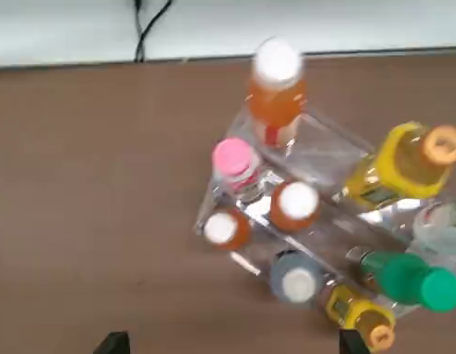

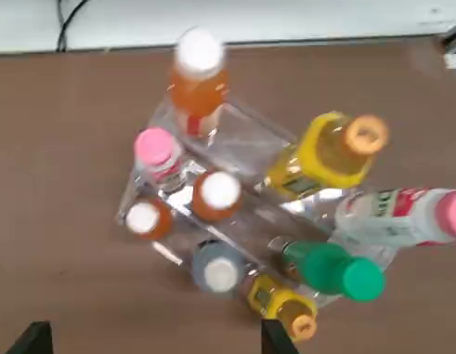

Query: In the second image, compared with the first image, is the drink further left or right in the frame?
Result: Left
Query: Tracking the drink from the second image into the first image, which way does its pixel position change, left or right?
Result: Right
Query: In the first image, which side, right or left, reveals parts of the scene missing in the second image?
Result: Left
